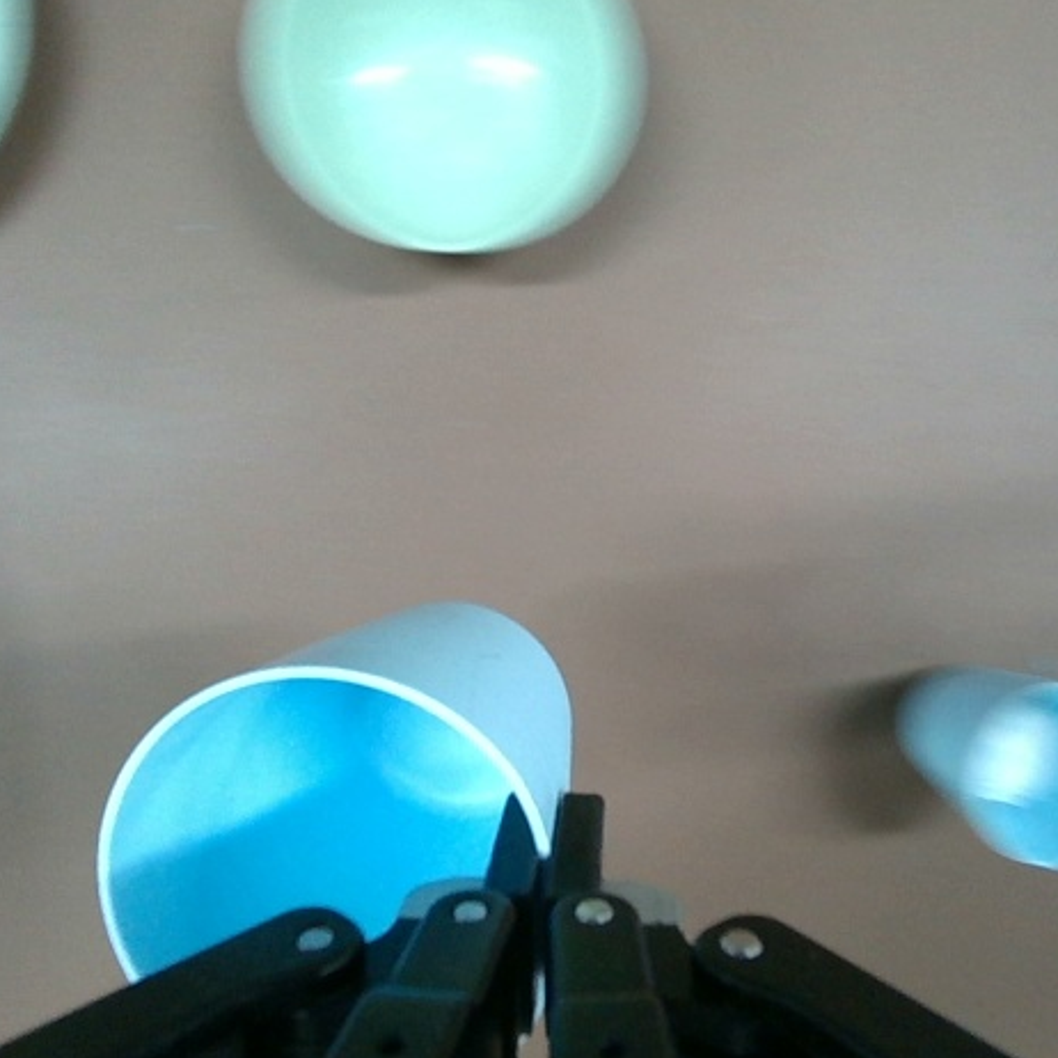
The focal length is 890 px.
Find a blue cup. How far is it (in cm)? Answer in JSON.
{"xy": [1056, 770], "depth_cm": 38.6}
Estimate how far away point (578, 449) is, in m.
0.403
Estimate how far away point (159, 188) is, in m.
0.372
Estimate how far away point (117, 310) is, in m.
0.374
